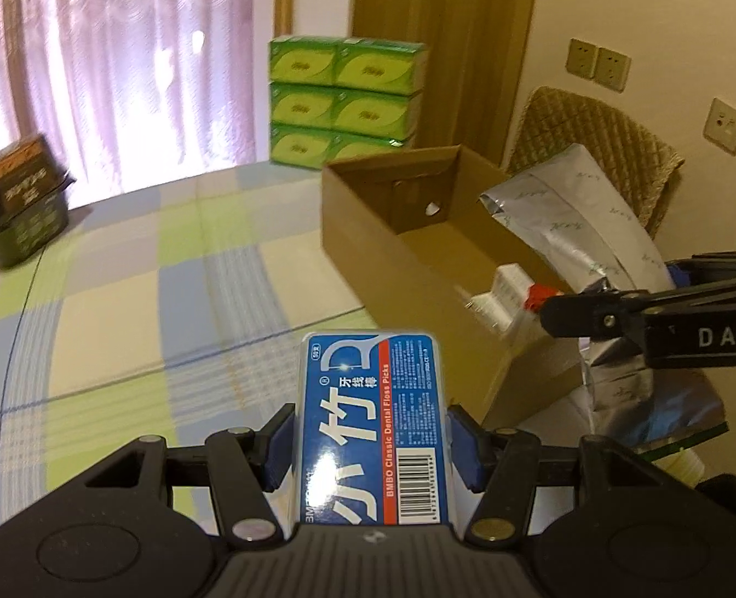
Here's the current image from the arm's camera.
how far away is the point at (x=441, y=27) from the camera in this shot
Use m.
0.745 m.

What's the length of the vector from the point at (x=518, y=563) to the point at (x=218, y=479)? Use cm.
6.0 cm.

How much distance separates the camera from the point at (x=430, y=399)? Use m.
0.136 m.

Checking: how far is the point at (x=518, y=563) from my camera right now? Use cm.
5.0 cm.

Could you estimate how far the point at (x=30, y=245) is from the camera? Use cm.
49.0 cm.

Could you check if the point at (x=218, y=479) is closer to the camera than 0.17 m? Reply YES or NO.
YES.

